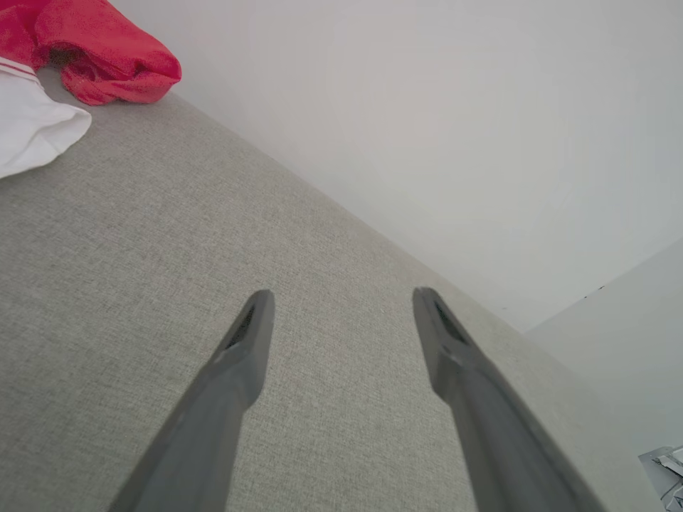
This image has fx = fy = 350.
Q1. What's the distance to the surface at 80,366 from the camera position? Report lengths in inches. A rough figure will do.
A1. Around 6 inches

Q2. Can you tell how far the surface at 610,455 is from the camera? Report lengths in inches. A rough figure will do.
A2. Around 17 inches

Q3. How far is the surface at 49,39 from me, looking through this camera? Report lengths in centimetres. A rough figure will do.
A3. Around 26 centimetres

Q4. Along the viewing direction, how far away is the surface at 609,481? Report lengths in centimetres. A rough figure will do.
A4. Around 37 centimetres

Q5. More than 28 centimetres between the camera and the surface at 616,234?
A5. Yes

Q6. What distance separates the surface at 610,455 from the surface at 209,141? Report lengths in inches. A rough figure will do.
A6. Around 23 inches

